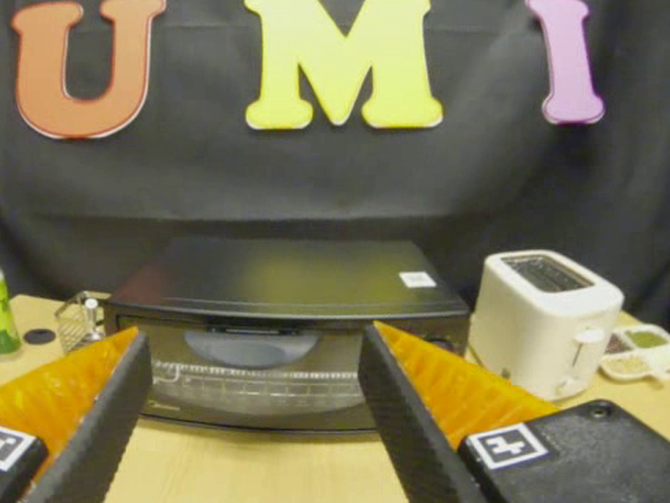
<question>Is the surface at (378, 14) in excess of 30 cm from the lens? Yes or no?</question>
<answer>Yes</answer>
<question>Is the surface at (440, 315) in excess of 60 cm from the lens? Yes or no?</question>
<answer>No</answer>
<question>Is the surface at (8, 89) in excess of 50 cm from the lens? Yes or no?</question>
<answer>Yes</answer>
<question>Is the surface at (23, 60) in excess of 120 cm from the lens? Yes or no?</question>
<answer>No</answer>
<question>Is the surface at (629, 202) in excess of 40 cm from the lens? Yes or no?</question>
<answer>Yes</answer>
